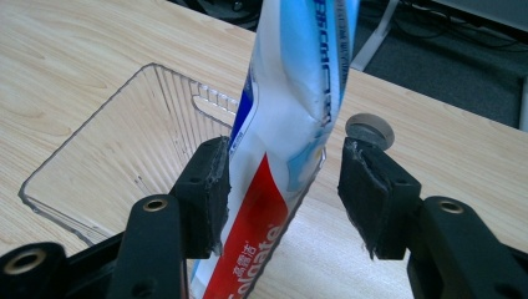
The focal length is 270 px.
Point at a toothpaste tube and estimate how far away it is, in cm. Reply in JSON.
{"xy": [298, 74], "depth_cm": 8.7}
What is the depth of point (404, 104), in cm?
30.0
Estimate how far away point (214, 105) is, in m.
0.148
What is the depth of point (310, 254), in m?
0.208
